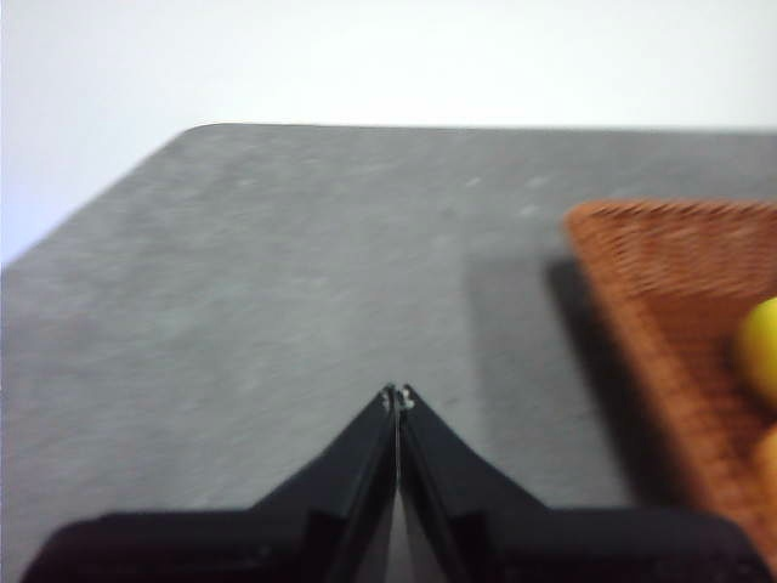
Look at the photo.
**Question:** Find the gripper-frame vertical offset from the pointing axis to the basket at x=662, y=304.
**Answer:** 2.5 inches down

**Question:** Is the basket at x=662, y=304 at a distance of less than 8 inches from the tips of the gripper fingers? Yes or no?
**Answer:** no

